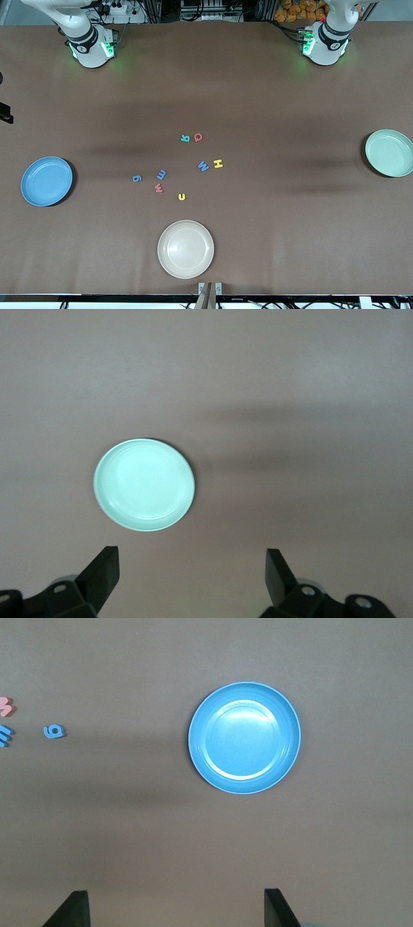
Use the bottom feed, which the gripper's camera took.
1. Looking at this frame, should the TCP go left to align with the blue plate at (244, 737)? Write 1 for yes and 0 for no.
0
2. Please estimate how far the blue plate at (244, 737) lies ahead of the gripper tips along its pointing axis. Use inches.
15.3 inches
